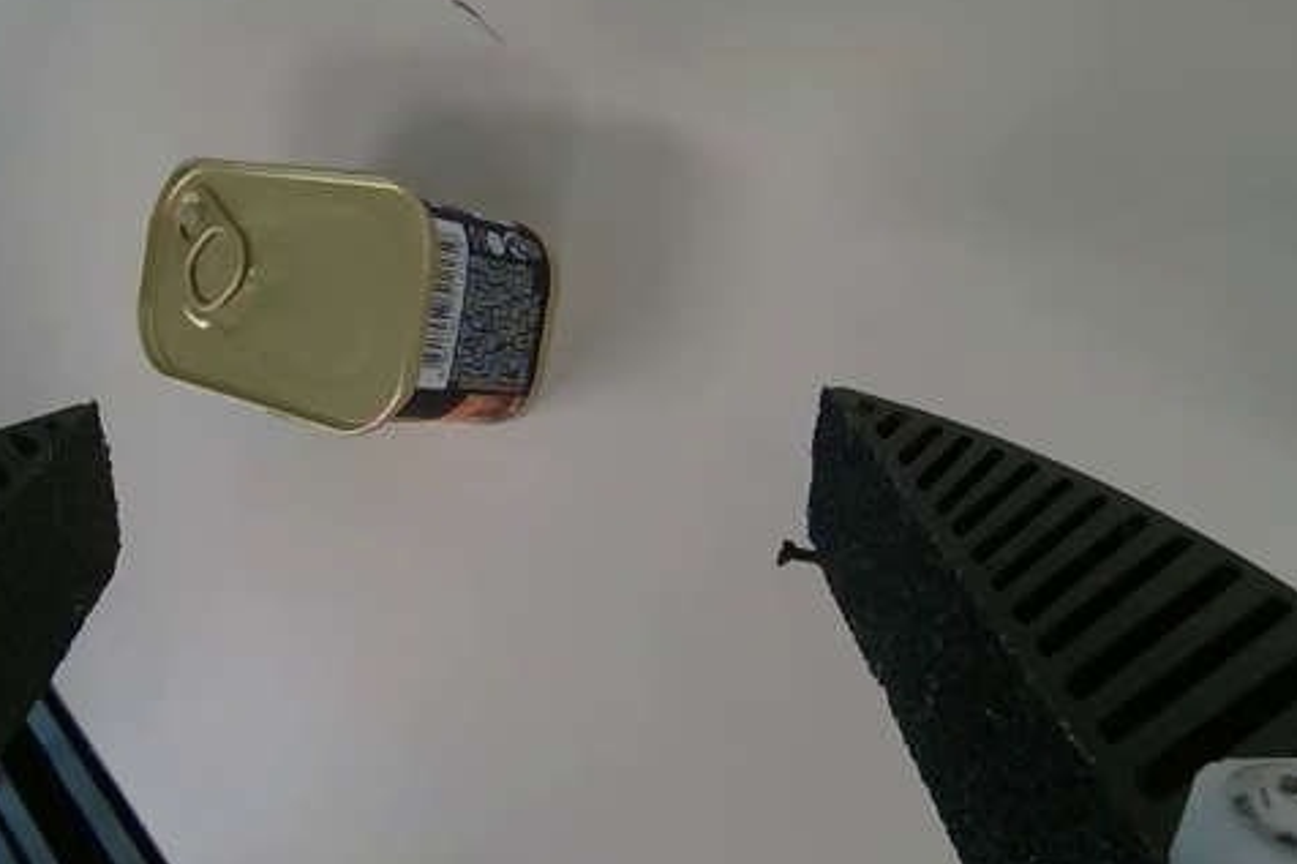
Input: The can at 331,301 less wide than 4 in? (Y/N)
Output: Y
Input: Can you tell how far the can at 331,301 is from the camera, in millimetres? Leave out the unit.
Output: 242
